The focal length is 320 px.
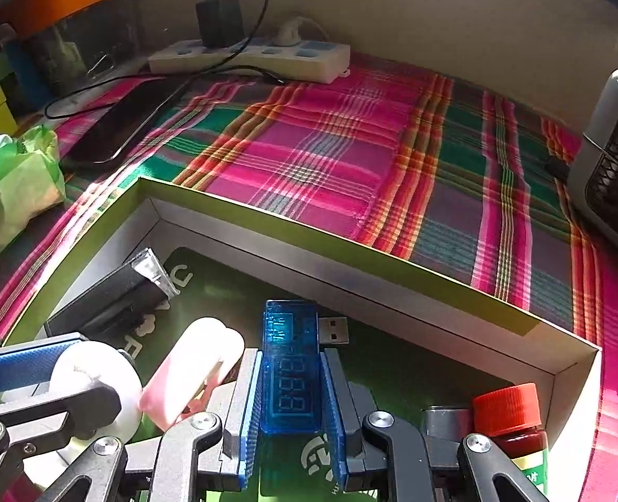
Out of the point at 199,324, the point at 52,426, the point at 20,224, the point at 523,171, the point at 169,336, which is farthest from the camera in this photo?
the point at 523,171

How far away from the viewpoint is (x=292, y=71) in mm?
295

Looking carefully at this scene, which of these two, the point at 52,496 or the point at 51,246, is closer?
the point at 52,496

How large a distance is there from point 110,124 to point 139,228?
168 mm

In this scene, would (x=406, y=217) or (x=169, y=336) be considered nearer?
(x=169, y=336)

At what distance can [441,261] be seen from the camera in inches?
6.45

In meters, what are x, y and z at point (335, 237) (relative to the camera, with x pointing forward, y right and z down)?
(0.126, 0.010, -0.005)

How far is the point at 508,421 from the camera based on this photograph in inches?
3.37

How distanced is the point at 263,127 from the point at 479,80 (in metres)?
0.279

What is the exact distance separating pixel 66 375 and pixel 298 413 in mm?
89

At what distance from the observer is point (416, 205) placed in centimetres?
18.9

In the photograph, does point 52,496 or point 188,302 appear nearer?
point 52,496

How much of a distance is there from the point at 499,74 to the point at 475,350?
1.131 ft

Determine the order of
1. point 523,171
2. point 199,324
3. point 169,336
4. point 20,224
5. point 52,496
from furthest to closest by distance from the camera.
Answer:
point 523,171 > point 20,224 > point 169,336 > point 199,324 > point 52,496

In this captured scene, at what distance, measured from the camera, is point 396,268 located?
121mm

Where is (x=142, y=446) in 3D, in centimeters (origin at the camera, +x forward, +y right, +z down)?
(6.4, -4.3, 5.0)

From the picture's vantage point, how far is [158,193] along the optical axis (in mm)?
158

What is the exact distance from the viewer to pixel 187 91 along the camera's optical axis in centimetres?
30.0

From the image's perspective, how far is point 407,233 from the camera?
0.574 ft

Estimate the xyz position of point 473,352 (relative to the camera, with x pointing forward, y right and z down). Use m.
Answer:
(0.126, 0.074, 0.044)

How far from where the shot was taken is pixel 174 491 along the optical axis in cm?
4.8

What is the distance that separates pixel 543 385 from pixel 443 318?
0.067 meters

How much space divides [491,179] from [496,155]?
43mm
